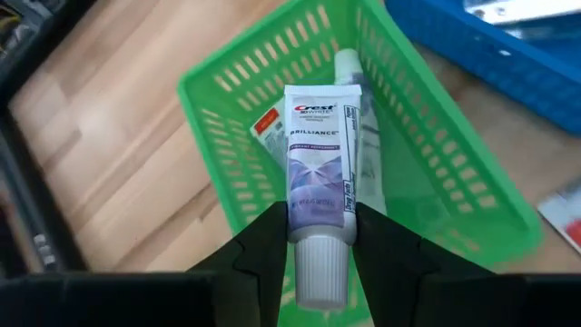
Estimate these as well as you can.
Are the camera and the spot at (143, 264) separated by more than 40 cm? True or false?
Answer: false
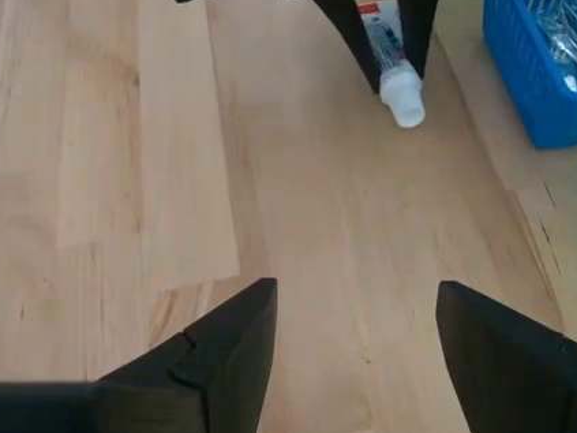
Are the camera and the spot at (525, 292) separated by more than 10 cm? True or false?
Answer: true
